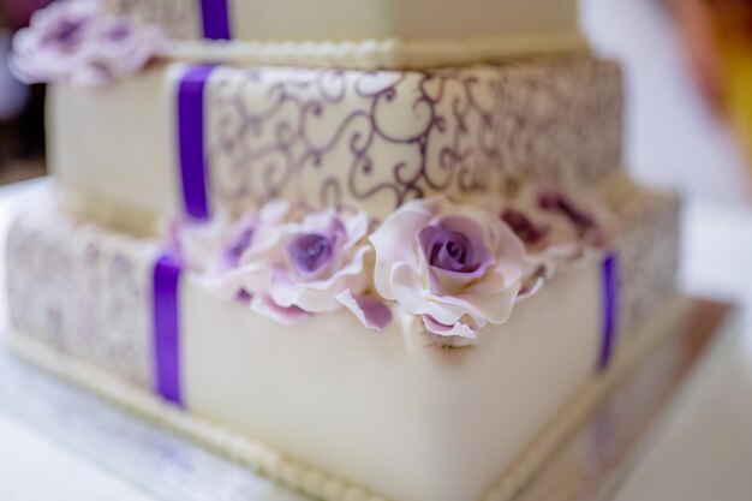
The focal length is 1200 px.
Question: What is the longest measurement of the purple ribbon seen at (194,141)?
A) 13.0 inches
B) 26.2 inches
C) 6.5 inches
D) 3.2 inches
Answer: D

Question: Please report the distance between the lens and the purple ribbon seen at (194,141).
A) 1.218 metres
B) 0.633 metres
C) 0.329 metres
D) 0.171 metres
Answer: B

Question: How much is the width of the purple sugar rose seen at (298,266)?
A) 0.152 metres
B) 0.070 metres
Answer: B

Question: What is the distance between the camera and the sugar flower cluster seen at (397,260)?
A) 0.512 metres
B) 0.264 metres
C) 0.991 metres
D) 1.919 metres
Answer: A

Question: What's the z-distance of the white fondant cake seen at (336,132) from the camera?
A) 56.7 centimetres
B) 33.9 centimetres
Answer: A

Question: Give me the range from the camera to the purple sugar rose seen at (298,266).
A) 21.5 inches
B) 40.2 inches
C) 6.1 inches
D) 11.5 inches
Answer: A

